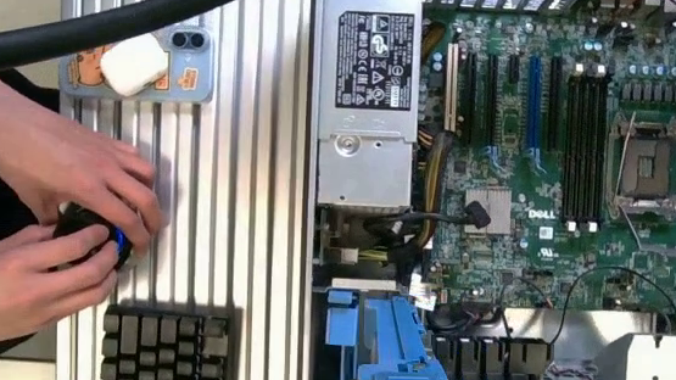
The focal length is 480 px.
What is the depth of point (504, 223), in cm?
46.2
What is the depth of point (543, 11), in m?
0.457
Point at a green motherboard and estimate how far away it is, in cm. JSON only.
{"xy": [554, 89], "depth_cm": 45.7}
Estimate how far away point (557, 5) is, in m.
0.444
